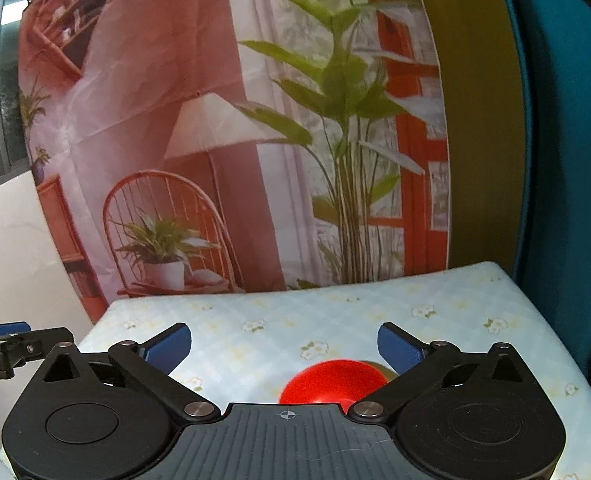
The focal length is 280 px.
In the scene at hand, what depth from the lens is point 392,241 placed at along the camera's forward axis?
23.92 inches

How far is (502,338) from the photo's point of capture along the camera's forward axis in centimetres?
35.1

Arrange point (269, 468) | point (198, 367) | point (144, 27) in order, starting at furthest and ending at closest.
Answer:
point (144, 27), point (198, 367), point (269, 468)

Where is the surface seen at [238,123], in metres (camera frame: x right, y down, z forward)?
(-0.117, -0.244, 0.562)

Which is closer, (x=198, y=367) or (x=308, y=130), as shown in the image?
(x=198, y=367)

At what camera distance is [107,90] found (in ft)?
1.837

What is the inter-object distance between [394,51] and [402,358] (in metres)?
0.563

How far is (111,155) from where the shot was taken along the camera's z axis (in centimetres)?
63.4

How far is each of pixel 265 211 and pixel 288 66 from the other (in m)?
0.320

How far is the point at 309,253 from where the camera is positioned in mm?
660

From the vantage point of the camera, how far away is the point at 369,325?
466 millimetres

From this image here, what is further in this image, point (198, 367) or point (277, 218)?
point (277, 218)

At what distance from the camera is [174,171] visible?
0.627m

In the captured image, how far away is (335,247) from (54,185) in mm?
915

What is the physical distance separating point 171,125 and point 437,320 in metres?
0.672

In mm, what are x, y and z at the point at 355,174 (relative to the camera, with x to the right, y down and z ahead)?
(122, -133, 566)

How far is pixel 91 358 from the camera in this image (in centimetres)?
7.4
